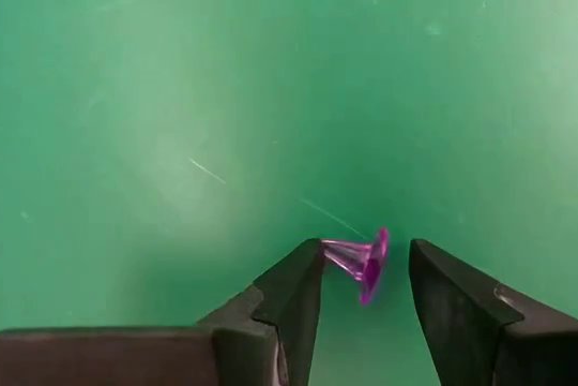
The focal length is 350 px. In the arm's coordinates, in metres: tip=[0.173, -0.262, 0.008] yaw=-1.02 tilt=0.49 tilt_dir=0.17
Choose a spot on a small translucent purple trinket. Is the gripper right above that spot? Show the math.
Small translucent purple trinket: at (363, 263)
Where the gripper would land: (361, 255)
Offset right in the picture ≈ 0.001 m
Offset up in the picture ≈ -0.003 m
Picture right, in the arm's axes = (cos(yaw), sin(yaw)) = (cos(-1.02), sin(-1.02)) = (0.523, -0.852)
Picture up, in the arm's axes = (-sin(yaw), cos(yaw)) = (0.852, 0.523)
Move = offset right · picture right + offset up · picture up = 0.001 · (0.523, -0.852) + (-0.003) · (0.852, 0.523) = (-0.002, -0.002) m
Target = tip + move = (0.173, -0.262) + (-0.002, -0.002) = (0.171, -0.264) m
Distance to move = √((-0.002)² + (-0.002)²) = 0.003 m
Lined up (within 0.02 m)? 0.003 < 0.02, so yes
